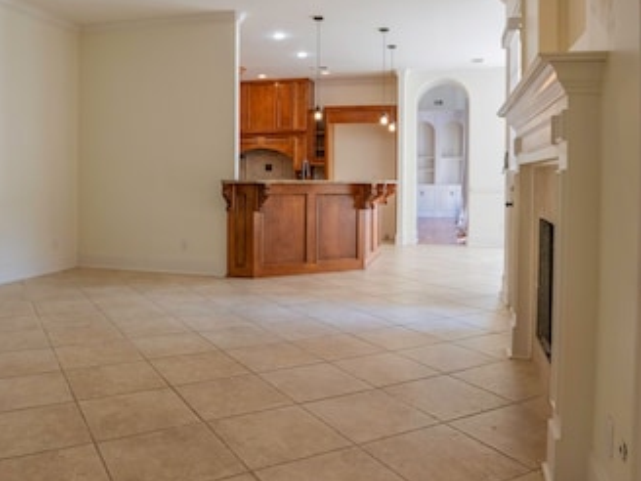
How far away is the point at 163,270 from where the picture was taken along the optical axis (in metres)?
6.49

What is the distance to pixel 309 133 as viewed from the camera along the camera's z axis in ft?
32.2

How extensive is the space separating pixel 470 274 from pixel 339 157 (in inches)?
166

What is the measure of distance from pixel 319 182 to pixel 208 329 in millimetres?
2860

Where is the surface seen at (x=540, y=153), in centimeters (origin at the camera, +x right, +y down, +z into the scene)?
(103, -43, 270)

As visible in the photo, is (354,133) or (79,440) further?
(354,133)

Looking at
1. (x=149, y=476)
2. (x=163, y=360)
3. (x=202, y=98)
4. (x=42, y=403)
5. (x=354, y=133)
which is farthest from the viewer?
(x=354, y=133)

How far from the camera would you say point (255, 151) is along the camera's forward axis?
34.1ft

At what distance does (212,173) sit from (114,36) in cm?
214

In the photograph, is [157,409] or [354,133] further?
[354,133]

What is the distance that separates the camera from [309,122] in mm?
9804

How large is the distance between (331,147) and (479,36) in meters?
3.48

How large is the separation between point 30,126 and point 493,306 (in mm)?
5191

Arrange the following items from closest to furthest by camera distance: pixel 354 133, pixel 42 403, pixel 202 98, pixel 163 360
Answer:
1. pixel 42 403
2. pixel 163 360
3. pixel 202 98
4. pixel 354 133

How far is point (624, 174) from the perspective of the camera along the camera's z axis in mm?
1725

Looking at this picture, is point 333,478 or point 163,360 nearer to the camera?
point 333,478

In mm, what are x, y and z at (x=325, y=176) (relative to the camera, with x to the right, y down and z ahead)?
(45, -1184, 9959)

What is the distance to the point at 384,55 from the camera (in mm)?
8340

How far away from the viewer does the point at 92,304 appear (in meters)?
4.82

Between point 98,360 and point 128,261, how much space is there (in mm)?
3415

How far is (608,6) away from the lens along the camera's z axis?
1.85 m

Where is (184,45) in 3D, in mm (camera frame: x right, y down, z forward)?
(-1622, -2312, 6177)

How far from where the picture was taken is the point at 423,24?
6685mm
